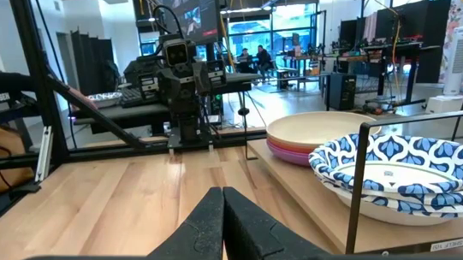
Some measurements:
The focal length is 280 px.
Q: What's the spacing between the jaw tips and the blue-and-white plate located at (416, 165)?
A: Approx. 39.6 cm.
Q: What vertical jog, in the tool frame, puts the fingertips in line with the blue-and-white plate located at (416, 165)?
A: 9.7 cm down.
